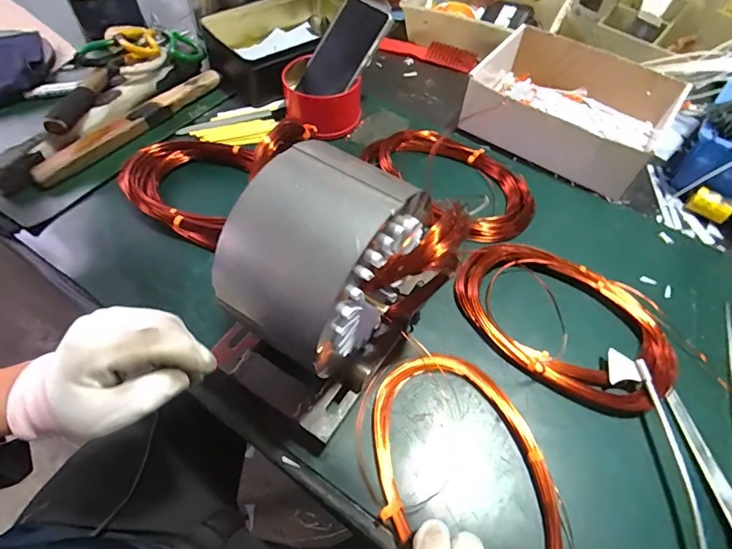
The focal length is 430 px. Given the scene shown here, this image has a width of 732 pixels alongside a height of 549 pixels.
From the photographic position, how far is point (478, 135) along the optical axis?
2.013ft

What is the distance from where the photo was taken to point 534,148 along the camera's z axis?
1.920 ft

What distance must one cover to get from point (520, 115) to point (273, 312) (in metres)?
0.444

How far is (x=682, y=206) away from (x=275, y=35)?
660 mm

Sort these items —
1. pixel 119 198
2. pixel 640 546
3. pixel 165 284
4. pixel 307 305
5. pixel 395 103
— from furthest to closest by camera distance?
1. pixel 395 103
2. pixel 119 198
3. pixel 165 284
4. pixel 640 546
5. pixel 307 305

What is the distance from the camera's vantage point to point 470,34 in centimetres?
72.2

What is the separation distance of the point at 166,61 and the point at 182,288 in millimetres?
362

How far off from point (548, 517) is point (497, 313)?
7.59 inches

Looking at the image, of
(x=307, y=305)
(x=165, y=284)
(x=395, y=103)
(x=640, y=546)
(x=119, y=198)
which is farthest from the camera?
(x=395, y=103)

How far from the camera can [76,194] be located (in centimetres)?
53.0

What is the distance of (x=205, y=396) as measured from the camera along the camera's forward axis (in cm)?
40.0

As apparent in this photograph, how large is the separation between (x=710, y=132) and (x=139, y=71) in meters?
0.736

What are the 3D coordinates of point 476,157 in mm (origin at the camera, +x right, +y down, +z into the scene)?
(147, -156, 579)

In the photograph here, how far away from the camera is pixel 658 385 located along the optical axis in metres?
0.400

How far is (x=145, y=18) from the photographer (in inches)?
28.41

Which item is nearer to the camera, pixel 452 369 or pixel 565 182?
pixel 452 369

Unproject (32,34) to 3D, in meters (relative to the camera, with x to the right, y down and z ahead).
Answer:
(-0.538, -0.387, 0.700)

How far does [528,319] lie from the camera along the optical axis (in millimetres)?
456

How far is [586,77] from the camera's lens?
649 millimetres

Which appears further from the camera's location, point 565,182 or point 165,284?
point 565,182

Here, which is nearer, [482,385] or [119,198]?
[482,385]

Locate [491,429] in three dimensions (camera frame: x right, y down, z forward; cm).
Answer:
(11.3, 14.0, 39.2)

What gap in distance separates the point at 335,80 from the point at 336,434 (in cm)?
44.9
